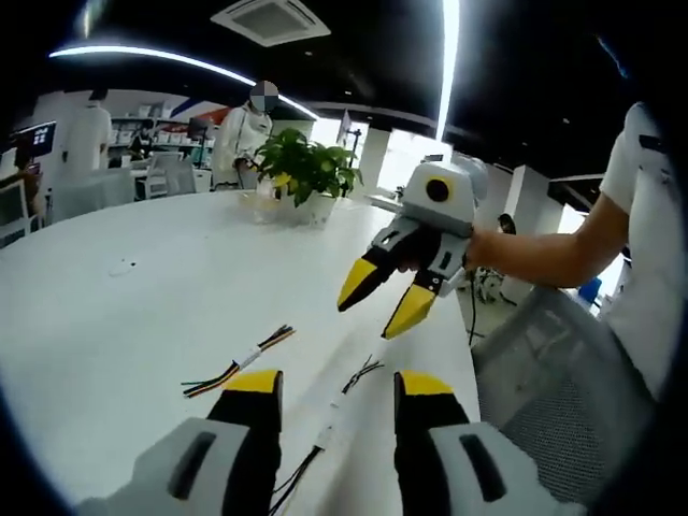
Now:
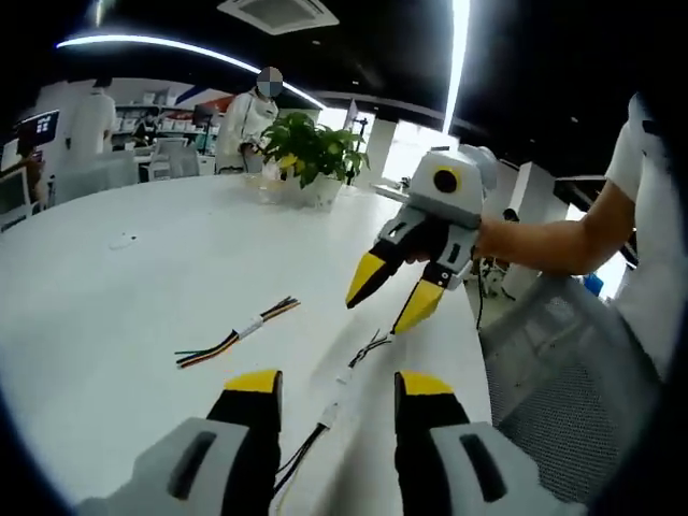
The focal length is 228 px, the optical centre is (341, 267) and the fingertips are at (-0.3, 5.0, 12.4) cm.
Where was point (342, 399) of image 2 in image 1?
[336, 422]
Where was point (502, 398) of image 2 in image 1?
[491, 413]
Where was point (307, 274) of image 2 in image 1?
[301, 295]
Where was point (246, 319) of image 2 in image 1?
[245, 350]
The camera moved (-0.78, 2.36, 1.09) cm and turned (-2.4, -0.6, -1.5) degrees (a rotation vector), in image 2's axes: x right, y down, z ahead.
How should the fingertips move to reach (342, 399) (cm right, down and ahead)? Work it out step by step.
In image 1: (336, 422)
Lens distortion: too large to triangulate
Depth by eye ≈ 16.8 cm
Right of the camera ≈ 0.1 cm
Down from the camera ≈ 11.0 cm
From the fingertips = (right, down, depth) - fingertips = (0.1, 11.0, 16.8) - (-0.3, 5.0, 12.4) = (0.4, 6.0, 4.4) cm
Would the fingertips close on that exact spot? no
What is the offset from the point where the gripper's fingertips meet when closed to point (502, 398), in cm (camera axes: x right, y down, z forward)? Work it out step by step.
In image 1: (491, 413)
Lens distortion: too large to triangulate
Depth by eye ≈ 19.5 cm
Right of the camera ≈ 20.3 cm
Down from the camera ≈ 16.3 cm
From the fingertips = (right, down, depth) - fingertips = (20.3, 16.3, 19.5) - (-0.3, 5.0, 12.4) = (20.6, 11.3, 7.1) cm
Would the fingertips close on that exact spot? no
